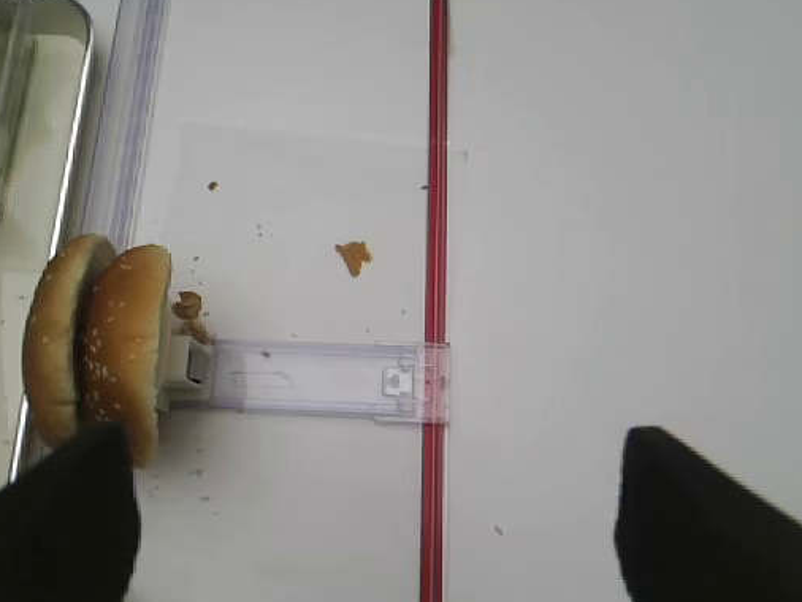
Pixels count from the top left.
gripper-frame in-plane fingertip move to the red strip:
right by 3 cm, down by 17 cm
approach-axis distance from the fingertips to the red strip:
18 cm
